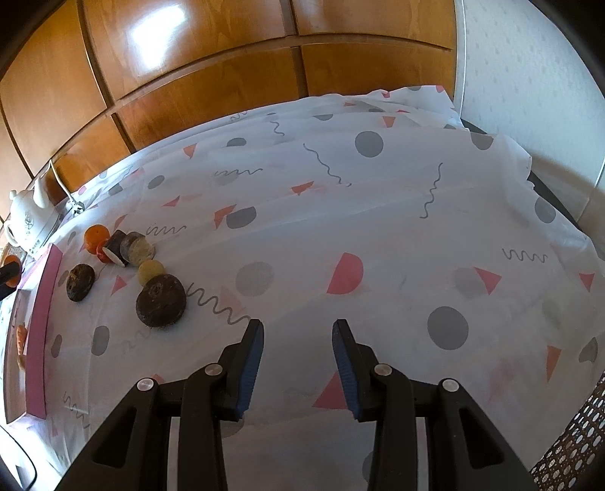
How far from the camera would you say the spot at (423, 216) is? Answer: 7.2 inches, roughly.
Say which is nearer to the lens: the spot at (138, 138) or the spot at (338, 403). Answer: Going with the spot at (338, 403).
Identify the one closer to the camera: the spot at (130, 198) or the spot at (285, 349). Answer: The spot at (285, 349).
I'd like the distance from the camera to the spot at (222, 317). Answer: Its depth is about 6.1 inches.
Quick one: depth of the spot at (262, 74)? Answer: 12.9 inches, roughly.
